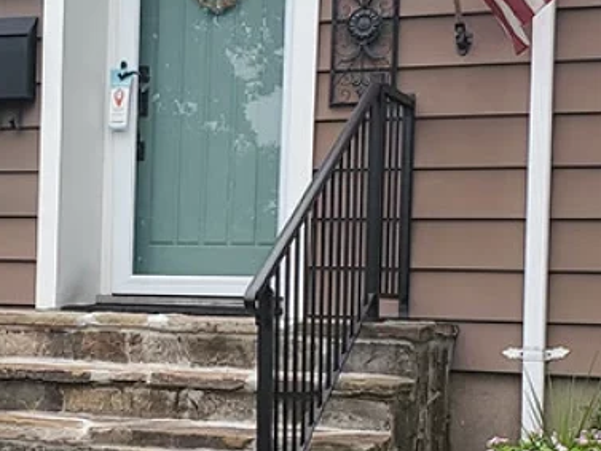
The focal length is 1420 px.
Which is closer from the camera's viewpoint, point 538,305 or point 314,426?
point 314,426

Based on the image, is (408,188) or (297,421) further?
(408,188)

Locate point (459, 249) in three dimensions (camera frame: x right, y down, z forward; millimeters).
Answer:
(536, 84, 4940)

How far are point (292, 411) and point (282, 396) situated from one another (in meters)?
0.10

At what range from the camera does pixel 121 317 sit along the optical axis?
4773 millimetres

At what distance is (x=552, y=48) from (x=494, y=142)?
36cm

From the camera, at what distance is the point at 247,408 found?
437cm

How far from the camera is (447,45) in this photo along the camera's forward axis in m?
4.99

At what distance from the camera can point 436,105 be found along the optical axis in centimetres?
499

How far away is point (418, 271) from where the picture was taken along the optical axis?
16.3 feet

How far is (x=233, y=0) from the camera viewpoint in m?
5.45

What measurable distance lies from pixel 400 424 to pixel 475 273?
80 cm

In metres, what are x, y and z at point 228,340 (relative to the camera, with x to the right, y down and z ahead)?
(-0.23, 0.37, 4.62)

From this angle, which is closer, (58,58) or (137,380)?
(137,380)

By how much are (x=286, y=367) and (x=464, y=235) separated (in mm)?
1347

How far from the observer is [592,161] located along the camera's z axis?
4.83 m

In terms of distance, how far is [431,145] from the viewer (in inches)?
197

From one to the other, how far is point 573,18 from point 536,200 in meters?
0.61

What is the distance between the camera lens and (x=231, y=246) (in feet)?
17.9

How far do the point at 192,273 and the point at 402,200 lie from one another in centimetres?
99

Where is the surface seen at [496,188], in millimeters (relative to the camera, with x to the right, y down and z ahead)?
(653, -121, 4917)
